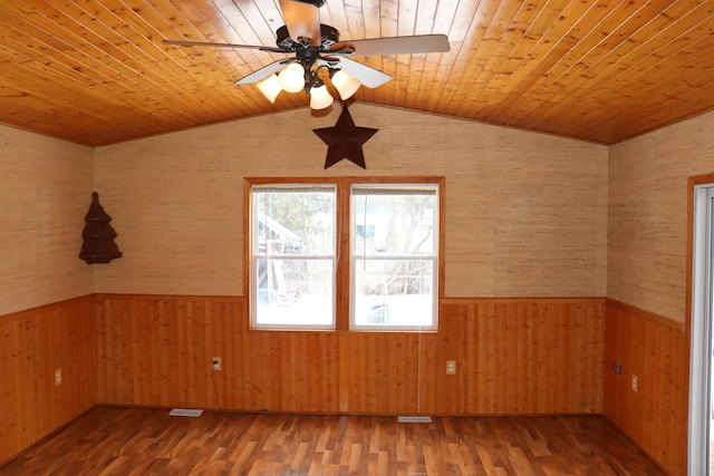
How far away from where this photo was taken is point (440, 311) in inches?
189

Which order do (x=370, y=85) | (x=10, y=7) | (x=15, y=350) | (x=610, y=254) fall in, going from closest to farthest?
1. (x=10, y=7)
2. (x=370, y=85)
3. (x=15, y=350)
4. (x=610, y=254)

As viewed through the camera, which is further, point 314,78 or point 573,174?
point 573,174

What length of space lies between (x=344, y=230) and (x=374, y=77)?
7.76 feet

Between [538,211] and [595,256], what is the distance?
0.69 metres

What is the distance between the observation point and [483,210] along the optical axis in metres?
4.79

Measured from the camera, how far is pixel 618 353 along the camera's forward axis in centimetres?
449

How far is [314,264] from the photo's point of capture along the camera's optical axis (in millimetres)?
4922

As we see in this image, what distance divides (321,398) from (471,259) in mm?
1953

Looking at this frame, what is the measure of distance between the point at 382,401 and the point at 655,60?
3573mm

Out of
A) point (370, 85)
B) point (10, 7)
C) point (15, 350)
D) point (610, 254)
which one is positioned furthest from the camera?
point (610, 254)

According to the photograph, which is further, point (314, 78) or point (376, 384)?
point (376, 384)

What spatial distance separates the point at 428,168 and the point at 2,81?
332cm

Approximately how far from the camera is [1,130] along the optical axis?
383 cm

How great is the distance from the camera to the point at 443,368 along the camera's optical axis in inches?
189

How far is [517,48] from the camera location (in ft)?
9.05

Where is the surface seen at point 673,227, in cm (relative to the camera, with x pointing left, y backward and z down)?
(-233, -373, -7)

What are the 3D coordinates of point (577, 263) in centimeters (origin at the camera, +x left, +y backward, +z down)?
(-208, -479, 24)

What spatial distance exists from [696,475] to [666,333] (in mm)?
983

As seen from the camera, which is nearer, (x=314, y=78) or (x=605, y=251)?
(x=314, y=78)

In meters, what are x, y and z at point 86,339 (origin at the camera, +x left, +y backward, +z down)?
(2.59, -4.86, 0.97)

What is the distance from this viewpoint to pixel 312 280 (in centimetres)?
493

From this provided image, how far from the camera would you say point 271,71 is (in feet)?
8.29
